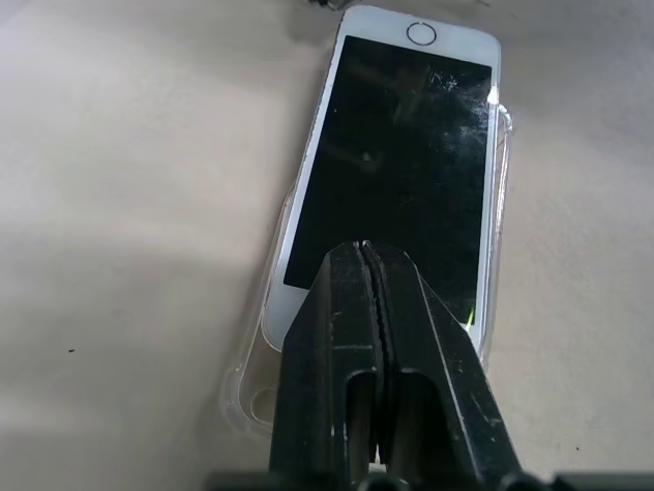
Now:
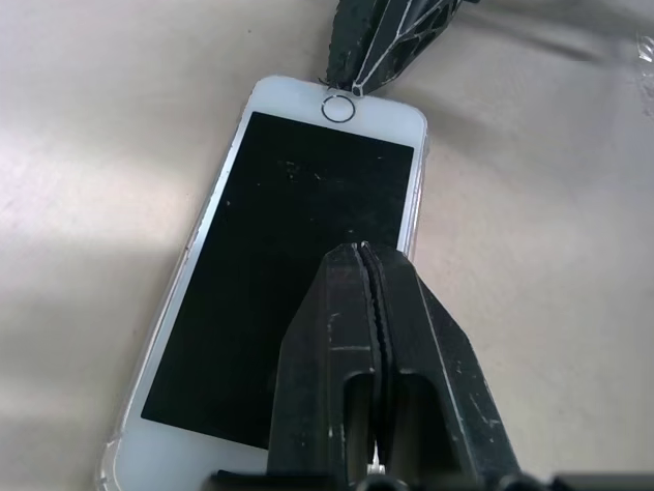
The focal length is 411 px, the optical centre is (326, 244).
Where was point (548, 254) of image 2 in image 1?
[639, 220]
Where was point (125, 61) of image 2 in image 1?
[246, 14]
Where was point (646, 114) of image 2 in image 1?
out of view
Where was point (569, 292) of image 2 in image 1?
out of view
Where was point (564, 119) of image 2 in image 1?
[653, 104]
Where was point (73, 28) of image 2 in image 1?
out of view
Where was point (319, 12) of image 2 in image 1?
out of view
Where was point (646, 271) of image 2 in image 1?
out of view
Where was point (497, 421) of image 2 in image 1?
on the gripper
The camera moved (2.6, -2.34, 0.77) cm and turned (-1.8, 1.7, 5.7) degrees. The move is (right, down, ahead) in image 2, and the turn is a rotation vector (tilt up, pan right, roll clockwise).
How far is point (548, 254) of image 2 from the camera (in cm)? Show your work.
Match in image 1: (639, 220)
Lens distortion: small
With the camera's turn undone = (639, 220) rotated by (1.8, -1.7, -5.7) degrees = (617, 178)
Parallax in y = 178 - 254 = -76 px
Pixels from centre = 178 - 244 = -66 px
Depth = (focal length · move down - pixels from centre · move ahead) / parallax = (411 · (-2.34) - (-66) · 0.77) / (-76) = (-961.74 - (-50.82)) / (-76) = -910.92 / (-76) = 12.0 cm
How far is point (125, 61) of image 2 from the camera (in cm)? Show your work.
Match in image 1: (246, 14)
Lens distortion: small
With the camera's turn undone = (246, 14) rotated by (1.8, -1.7, -5.7) degrees = (208, 5)
Parallax in x = 208 - 125 = 83 px
Pixels from centre = 208 - 326 = -118 px
Depth = (focal length · move right - pixels from centre · move ahead) / parallax = (411 · 2.6 - (-118) · 0.77) / 83 = (1068.6 - (-90.86)) / 83 = 1159.46 / 83 = 14.0 cm
